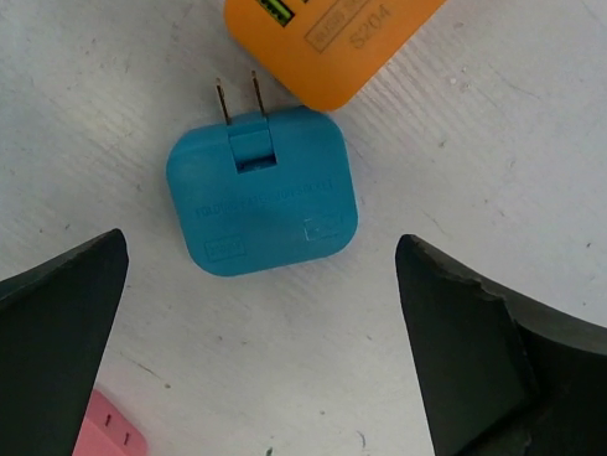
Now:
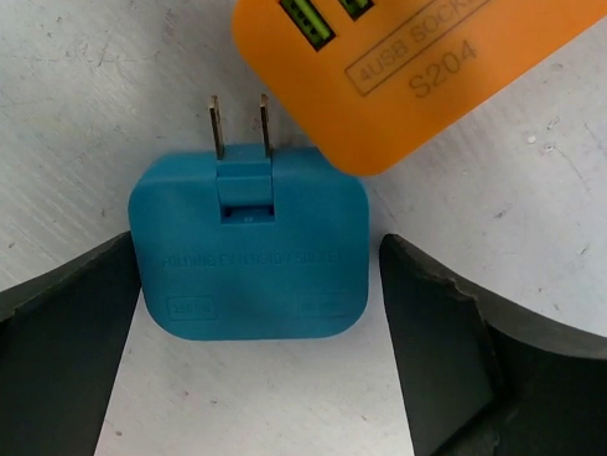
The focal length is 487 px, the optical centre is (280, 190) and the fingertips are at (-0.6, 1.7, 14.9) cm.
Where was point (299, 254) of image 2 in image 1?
[299, 188]
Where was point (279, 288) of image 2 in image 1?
[288, 218]
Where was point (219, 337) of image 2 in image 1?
[249, 270]
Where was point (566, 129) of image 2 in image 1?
[476, 70]
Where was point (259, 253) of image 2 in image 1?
[269, 192]
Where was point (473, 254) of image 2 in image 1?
[429, 180]
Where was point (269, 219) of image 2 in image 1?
[273, 165]
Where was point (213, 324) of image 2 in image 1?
[243, 258]
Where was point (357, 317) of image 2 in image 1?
[352, 234]
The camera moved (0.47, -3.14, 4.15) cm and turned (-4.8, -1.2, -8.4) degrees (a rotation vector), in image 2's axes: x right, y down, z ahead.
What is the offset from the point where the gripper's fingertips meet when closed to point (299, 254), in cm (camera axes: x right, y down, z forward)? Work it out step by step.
In image 1: (299, 188)
Lens distortion: small
With the camera's turn undone = (299, 188) rotated by (4.8, 1.2, 8.4) degrees = (312, 151)
Shift in y = 151 - 254 = -103 px
Pixels from centre = 151 - 190 = -39 px
Depth = (focal length * move down - pixels from centre * move ahead) / shift = (487 * (-3.14) - (-39) * 4.15) / (-103) = (-1529.18 - (-161.85)) / (-103) = -1367.33 / (-103) = 13.3 cm
Right of the camera = (x - centre x) * depth / focal length = (299 - 280) * 13.3 / 487 = 0.5 cm
Down from the camera = (y - centre y) * depth / focal length = (254 - 190) * 13.3 / 487 = 1.7 cm
From the fingertips = (right, down, depth) - fingertips = (0.5, 1.7, 13.3) - (-0.6, 1.7, 14.9) = (1.1, 0.0, -1.6) cm
Between the fingers? maybe
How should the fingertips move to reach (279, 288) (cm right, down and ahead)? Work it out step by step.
In image 1: (288, 218)
Lens distortion: small
With the camera's turn undone = (288, 218) rotated by (4.8, 1.2, 8.4) degrees = (297, 179)
Shift in y = 179 - 288 = -109 px
Pixels from centre = 179 - 190 = -11 px
Depth = (focal length * move down - pixels from centre * move ahead) / shift = (487 * (-3.14) - (-11) * 4.15) / (-109) = (-1529.18 - (-45.65)) / (-109) = -1483.53 / (-109) = 13.6 cm
Right of the camera = (x - centre x) * depth / focal length = (279 - 280) * 13.6 / 487 = 0.0 cm
Down from the camera = (y - centre y) * depth / focal length = (288 - 190) * 13.6 / 487 = 2.7 cm
From the fingertips = (right, down, depth) - fingertips = (0.0, 2.7, 13.6) - (-0.6, 1.7, 14.9) = (0.6, 1.0, -1.3) cm
Between the fingers? yes
